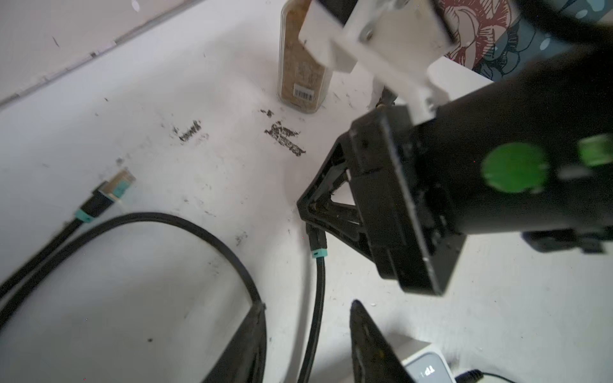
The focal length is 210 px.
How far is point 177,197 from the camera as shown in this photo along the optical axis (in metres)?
0.182

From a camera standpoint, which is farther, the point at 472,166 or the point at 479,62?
the point at 479,62

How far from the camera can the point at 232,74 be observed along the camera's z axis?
255 millimetres

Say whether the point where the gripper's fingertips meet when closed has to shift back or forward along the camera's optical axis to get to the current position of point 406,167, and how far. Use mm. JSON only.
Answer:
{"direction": "back", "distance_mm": 19}

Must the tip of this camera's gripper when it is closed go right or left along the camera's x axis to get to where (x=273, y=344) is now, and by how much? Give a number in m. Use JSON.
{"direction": "left", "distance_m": 0.021}

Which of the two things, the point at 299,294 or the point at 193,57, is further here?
the point at 193,57

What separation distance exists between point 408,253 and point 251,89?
237 mm

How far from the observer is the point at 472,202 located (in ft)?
0.254

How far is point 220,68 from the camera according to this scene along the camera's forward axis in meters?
0.256

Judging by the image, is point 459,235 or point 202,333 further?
point 202,333

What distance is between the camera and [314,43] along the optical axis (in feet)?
0.384

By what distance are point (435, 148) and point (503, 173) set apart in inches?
0.87

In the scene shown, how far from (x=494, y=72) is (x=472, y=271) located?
0.377 m

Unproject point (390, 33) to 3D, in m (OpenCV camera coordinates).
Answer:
(0.040, -0.067, 0.101)

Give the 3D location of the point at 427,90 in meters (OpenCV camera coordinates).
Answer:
(0.049, -0.036, 0.086)

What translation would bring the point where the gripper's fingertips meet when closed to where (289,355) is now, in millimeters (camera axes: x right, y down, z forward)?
(-10, 57, 53)

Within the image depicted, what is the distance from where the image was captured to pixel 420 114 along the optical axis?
0.086 metres

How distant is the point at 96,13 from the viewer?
0.819 feet

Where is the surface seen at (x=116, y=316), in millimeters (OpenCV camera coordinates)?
(-125, 80, 142)

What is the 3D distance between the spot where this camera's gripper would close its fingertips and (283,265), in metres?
0.080

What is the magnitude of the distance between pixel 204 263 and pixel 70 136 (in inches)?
6.57

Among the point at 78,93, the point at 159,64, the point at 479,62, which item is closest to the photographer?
the point at 78,93

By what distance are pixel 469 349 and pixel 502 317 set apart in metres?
0.044

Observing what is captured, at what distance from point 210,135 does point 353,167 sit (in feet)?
0.581

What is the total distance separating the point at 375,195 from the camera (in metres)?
0.078

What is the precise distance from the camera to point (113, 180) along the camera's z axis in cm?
17.9

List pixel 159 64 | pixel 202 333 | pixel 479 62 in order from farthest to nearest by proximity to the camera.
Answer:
pixel 479 62, pixel 159 64, pixel 202 333
